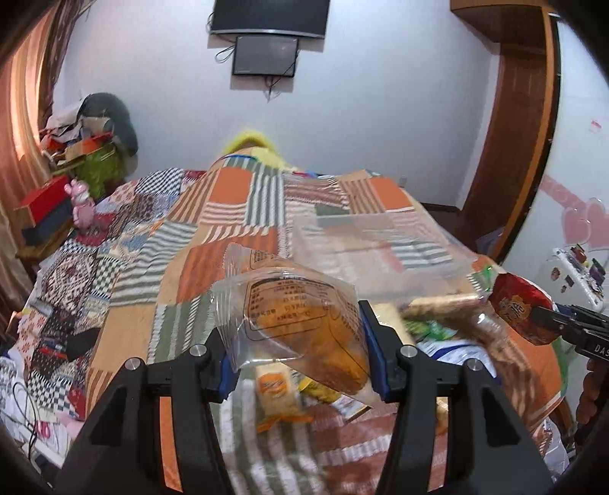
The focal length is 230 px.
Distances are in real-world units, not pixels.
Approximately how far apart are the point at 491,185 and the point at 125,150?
3025 millimetres

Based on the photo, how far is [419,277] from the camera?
35.8 centimetres

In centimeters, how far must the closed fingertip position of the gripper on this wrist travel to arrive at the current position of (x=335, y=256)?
27.5

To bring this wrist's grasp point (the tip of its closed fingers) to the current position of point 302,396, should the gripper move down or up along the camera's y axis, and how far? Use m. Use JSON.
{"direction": "down", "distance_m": 0.116}

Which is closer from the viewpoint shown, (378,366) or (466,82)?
(378,366)

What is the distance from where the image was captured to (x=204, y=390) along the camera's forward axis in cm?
6.1

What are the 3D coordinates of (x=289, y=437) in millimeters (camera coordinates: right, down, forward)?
(-14, 175, 161)

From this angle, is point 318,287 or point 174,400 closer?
point 174,400

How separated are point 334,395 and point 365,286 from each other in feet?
0.592

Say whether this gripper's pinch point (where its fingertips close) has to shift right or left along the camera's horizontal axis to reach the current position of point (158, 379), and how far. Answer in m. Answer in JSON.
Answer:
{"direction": "left", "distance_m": 0.051}

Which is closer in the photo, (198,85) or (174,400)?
(174,400)

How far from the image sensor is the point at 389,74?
4.217 ft

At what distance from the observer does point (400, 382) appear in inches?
2.46

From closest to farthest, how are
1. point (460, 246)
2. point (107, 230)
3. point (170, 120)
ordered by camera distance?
1. point (460, 246)
2. point (107, 230)
3. point (170, 120)

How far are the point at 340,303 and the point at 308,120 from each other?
161.7cm

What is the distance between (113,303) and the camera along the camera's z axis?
0.990 ft

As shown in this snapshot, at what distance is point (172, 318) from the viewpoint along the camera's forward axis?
29.1cm

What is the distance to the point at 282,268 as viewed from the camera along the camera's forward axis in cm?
9.8

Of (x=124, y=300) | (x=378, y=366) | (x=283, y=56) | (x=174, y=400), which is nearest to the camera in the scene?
(x=174, y=400)

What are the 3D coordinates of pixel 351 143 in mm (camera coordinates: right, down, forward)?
(340, -760, 1602)

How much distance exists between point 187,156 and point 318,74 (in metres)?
1.059

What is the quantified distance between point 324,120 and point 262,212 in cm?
118.4

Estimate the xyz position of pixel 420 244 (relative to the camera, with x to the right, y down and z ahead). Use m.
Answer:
(0.240, -0.003, 0.447)

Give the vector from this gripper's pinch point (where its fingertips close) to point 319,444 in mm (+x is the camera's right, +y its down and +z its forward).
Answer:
(13, 144, 23)

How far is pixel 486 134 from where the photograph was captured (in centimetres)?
157.2

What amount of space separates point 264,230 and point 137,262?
30.1 cm

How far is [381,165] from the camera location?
5.753 ft
